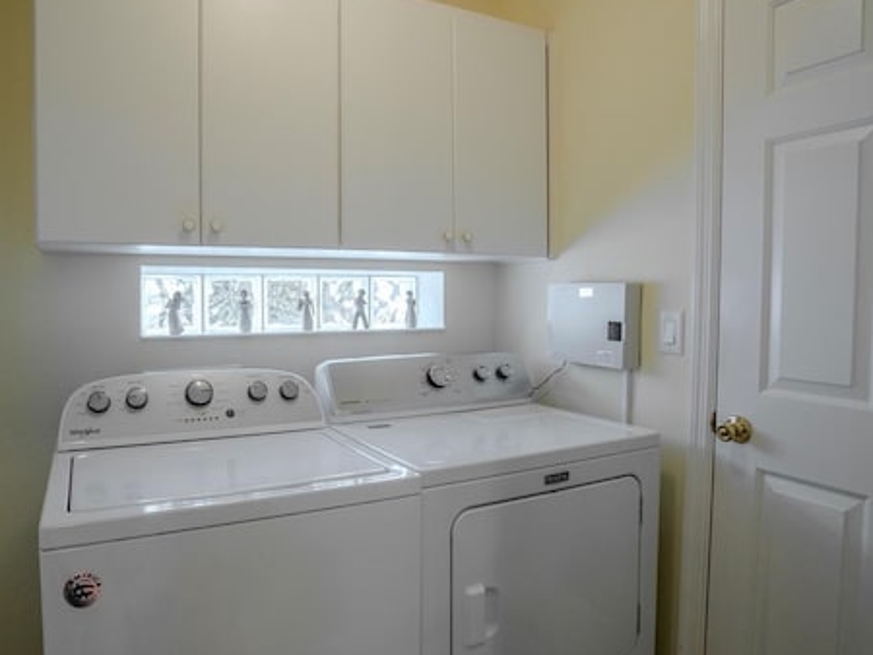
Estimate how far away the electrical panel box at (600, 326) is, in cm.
195.1
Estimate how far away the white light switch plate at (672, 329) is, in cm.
175.7
